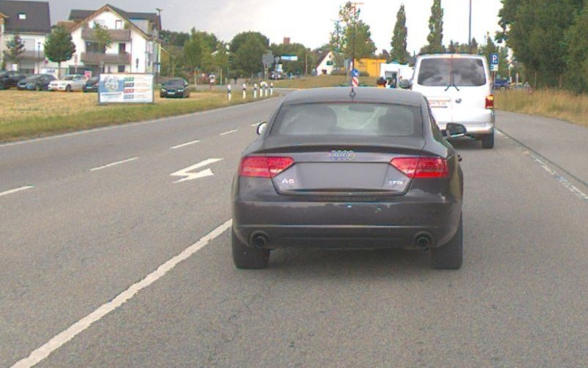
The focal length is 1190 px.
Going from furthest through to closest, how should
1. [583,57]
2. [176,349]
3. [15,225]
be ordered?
[583,57], [15,225], [176,349]

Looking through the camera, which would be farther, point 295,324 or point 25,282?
point 25,282

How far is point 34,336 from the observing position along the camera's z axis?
7428 mm

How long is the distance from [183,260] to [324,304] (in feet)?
7.49

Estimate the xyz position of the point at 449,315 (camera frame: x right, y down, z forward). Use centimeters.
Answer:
(103, 83, 790)

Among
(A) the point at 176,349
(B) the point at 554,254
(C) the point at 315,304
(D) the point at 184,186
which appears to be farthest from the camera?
(D) the point at 184,186

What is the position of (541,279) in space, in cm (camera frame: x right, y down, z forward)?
(188, 70, 900)

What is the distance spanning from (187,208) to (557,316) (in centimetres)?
737

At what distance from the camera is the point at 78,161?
2246 cm

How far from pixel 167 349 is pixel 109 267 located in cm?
303

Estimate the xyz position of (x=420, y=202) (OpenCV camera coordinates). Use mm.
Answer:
(902, 132, 8573)

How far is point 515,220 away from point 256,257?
14.1 feet

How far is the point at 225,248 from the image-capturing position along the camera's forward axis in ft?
36.0

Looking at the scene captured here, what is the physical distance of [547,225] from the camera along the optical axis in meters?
12.2

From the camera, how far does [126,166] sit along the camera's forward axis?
21.3 m

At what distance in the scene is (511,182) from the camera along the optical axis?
57.0 feet

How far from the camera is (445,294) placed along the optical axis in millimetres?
8530

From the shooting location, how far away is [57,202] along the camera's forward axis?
15180 millimetres

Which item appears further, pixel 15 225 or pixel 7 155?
pixel 7 155

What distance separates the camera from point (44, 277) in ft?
31.4

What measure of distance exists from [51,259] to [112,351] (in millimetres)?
3723

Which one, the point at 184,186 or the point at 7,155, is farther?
the point at 7,155

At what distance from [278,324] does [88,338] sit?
3.76 ft
